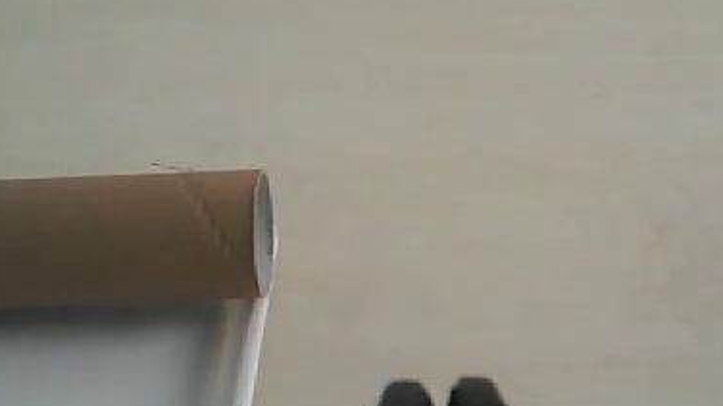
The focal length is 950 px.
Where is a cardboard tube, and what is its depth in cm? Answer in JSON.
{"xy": [185, 235], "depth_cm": 34.6}
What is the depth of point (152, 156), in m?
0.480
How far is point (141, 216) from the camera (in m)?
0.346
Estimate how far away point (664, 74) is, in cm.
55.6
